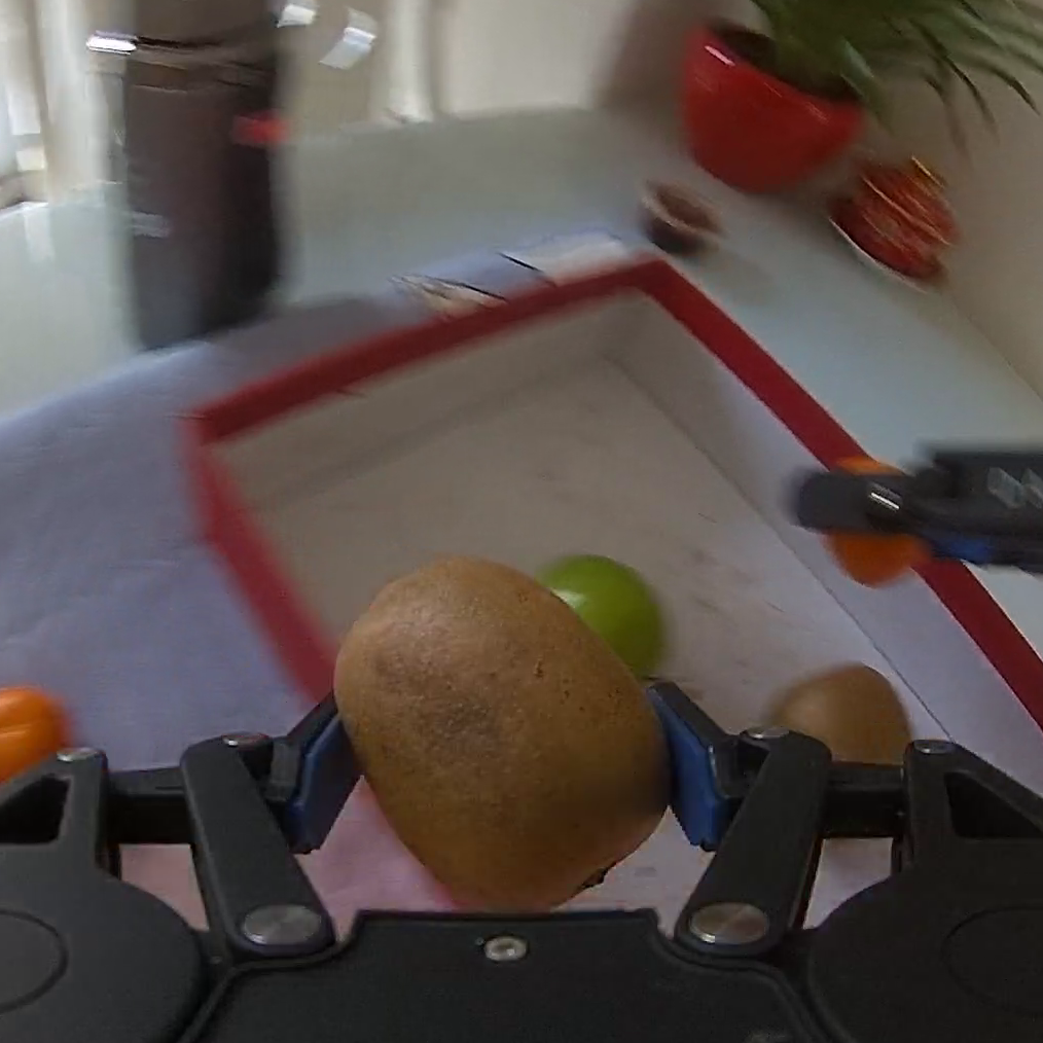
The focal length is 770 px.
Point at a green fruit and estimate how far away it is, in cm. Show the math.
Location: (606, 594)
Endpoints: (568, 558), (663, 649)
Size in the image = sqrt((663 - 568)^2 + (649 - 558)^2) = 132 px
True size ≈ 4.3 cm
Depth = focal length * true size / size in the image = 770 * 4.3 / 132 = 25.1 cm
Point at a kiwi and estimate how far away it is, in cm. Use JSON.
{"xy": [509, 747], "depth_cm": 10.4}
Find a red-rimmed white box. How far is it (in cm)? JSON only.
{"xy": [606, 412], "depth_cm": 34.8}
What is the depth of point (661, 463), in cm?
33.9
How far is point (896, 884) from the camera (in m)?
0.060
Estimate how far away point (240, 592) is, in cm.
25.3
